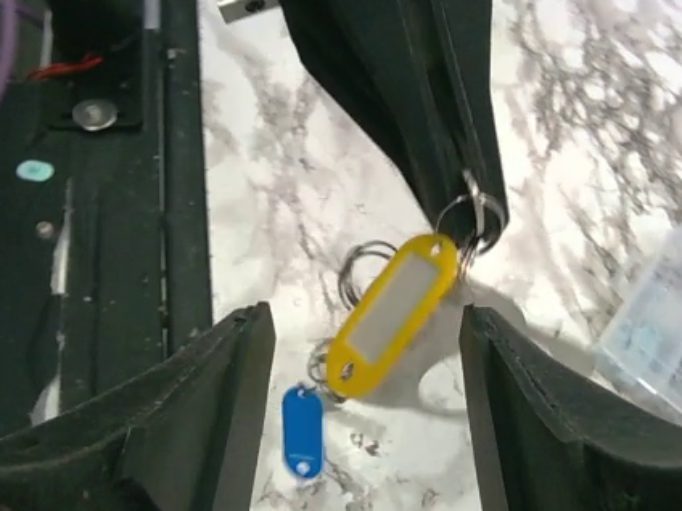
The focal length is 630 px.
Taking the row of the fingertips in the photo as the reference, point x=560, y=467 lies below it.
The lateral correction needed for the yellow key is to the right.
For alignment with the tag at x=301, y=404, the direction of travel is left.
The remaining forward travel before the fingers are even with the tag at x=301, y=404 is 0.06 metres.
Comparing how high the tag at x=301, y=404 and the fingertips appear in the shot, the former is lower.
